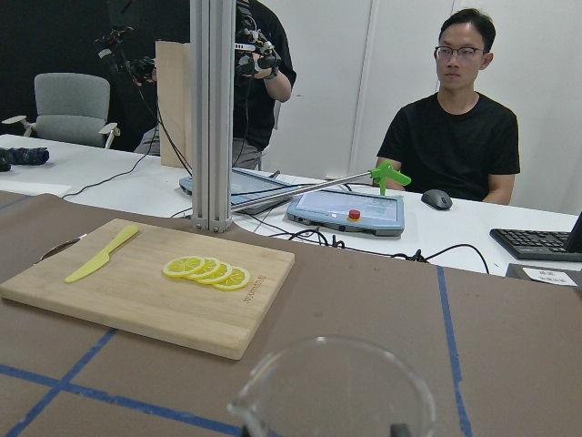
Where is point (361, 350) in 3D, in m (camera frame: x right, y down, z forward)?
(0.082, 0.157, 0.496)

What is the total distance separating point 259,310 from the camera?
526mm

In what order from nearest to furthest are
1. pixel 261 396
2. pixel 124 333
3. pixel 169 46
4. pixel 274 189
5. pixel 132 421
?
1. pixel 132 421
2. pixel 261 396
3. pixel 124 333
4. pixel 274 189
5. pixel 169 46

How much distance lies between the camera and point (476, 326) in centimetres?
56.1

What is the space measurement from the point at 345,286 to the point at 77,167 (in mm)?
1086

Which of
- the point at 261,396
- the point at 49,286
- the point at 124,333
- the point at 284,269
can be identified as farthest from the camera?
the point at 284,269

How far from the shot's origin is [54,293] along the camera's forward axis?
526mm

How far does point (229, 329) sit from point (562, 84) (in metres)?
2.459

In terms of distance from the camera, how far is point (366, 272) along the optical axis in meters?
0.666

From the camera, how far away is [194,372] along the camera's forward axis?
448 millimetres

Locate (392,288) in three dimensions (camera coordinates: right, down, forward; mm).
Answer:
(151, 107, 633)

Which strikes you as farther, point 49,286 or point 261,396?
point 49,286

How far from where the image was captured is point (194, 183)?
0.720 meters

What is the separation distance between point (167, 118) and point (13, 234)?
762mm

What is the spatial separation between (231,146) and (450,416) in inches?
19.61

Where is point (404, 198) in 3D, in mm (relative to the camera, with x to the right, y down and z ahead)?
(350, -59, 1314)

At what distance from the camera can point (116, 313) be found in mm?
500

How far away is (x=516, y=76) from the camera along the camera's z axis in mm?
2267

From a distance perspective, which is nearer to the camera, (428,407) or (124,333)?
(428,407)

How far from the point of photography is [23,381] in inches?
16.45

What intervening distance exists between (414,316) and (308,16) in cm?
219.7

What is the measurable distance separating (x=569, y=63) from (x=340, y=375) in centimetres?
243.5
